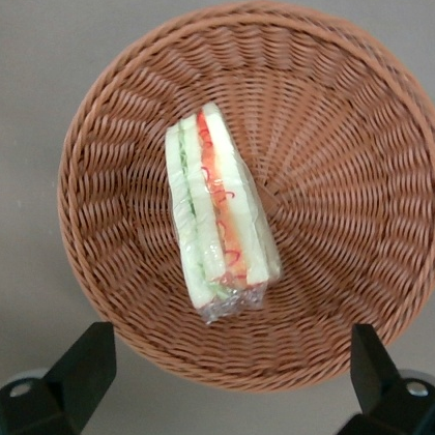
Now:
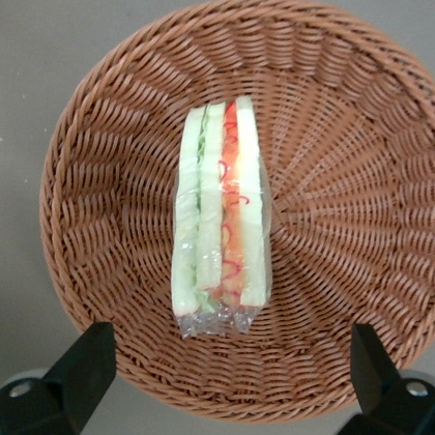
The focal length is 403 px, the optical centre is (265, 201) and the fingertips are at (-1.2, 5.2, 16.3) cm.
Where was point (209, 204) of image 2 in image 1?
[201, 207]
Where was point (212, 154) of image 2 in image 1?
[194, 163]
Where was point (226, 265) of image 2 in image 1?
[227, 255]
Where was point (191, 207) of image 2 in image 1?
[186, 214]
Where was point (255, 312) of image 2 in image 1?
[263, 288]
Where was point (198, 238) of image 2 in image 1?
[197, 239]
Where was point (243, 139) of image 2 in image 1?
[218, 141]
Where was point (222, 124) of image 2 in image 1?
[197, 134]
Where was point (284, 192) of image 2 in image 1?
[271, 176]
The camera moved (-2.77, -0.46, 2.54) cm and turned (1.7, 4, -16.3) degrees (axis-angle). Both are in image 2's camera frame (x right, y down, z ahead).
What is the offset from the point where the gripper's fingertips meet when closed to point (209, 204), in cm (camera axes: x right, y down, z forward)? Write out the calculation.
Match in image 1: (201, 207)
Lens distortion: small
With the camera's turn undone = (201, 207) rotated by (-1.7, -4, 16.3) degrees = (171, 196)
Parallax in x = 171 − 209 = -38 px
Pixels from centre = 171 − 265 = -94 px
Depth = (focal length × move right − pixels from centre × move ahead) / parallax = (403 × (-2.77) − (-94) × 2.54) / (-38) = (-1116.31 − (-238.76)) / (-38) = -877.55 / (-38) = 23.1 cm
Right of the camera = (x − centre x) × depth / focal length = (209 − 265) × 23.1 / 403 = -3.2 cm
Down from the camera = (y − centre y) × depth / focal length = (204 − 201) × 23.1 / 403 = 0.2 cm
Offset = (right, down, depth) − fingertips = (-3.2, 0.2, 23.1) − (-1.2, 5.2, 16.3) = (-2.0, -5.0, 6.8) cm
If I closed now, would that point be between the fingertips? no
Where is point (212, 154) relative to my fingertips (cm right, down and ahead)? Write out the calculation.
Match in image 1: (194, 163)
Lens distortion: small
With the camera's turn undone = (194, 163) rotated by (-1.7, -4, 16.3) degrees = (177, 152)
Parallax in x = 177 − 212 = -35 px
Pixels from centre = 177 − 265 = -88 px
Depth = (focal length × move right − pixels from centre × move ahead) / parallax = (403 × (-2.77) − (-88) × 2.54) / (-35) = (-1116.31 − (-223.52)) / (-35) = -892.79 / (-35) = 25.5 cm
Right of the camera = (x − centre x) × depth / focal length = (212 − 265) × 25.5 / 403 = -3.4 cm
Down from the camera = (y − centre y) × depth / focal length = (154 − 201) × 25.5 / 403 = -3.0 cm
Offset = (right, down, depth) − fingertips = (-3.4, -3.0, 25.5) − (-1.2, 5.2, 16.3) = (-2.2, -8.2, 9.2) cm
If I closed now, would that point be between the fingertips? no
